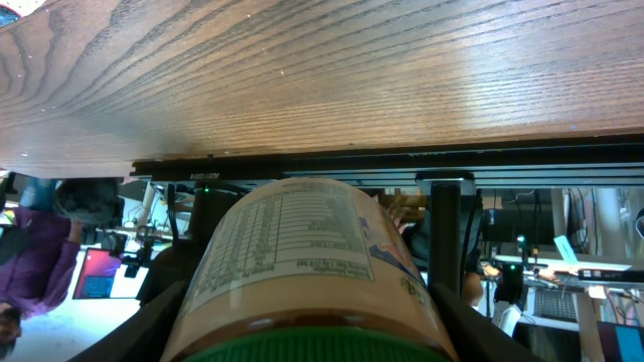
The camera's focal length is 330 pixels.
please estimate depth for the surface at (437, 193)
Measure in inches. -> 10.9 inches.
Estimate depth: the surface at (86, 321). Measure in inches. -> 124.4 inches.
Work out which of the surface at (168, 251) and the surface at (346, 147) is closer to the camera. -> The surface at (346, 147).
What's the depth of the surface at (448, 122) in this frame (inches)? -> 8.5 inches.
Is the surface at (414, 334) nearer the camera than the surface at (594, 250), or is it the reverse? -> The surface at (414, 334).
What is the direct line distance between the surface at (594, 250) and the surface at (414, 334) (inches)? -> 53.6 inches.
